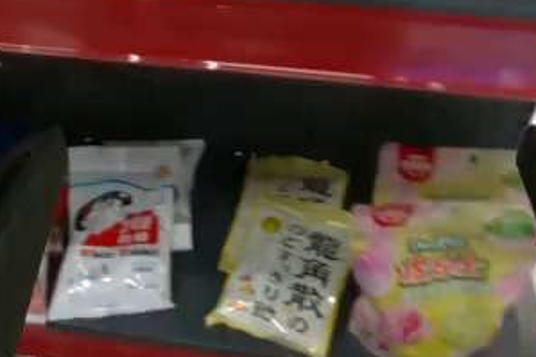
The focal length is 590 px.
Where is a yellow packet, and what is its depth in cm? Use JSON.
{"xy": [284, 289], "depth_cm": 64.9}
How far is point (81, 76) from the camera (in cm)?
78.1
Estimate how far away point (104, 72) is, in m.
0.774
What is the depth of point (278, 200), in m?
0.760
